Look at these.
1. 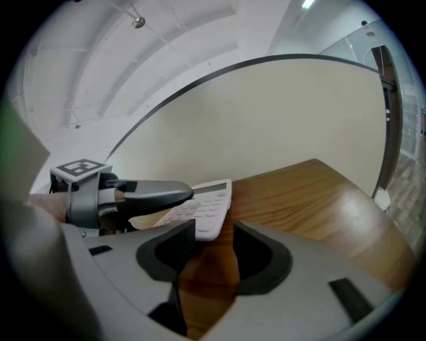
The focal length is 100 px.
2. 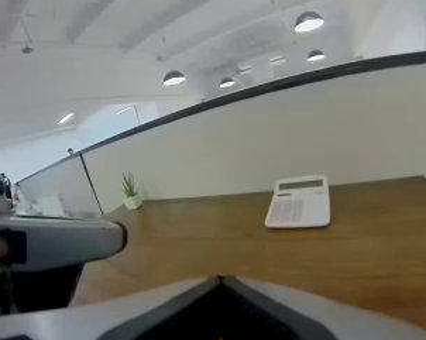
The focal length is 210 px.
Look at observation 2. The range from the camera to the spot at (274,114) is 48.8 cm.
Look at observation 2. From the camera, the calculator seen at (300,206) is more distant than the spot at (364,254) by 15.6 cm.
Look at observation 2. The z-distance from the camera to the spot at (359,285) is 19.6 cm.
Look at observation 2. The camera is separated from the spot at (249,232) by 39.1 cm.
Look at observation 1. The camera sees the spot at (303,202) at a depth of 12.2 cm.
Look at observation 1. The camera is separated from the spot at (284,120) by 17.8 cm.
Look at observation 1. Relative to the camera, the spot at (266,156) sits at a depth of 21.9 cm.
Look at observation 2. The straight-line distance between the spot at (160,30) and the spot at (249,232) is 496.2 cm.
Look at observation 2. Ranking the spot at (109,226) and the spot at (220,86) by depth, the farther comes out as the spot at (220,86).
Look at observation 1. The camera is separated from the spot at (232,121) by 20.2 cm.
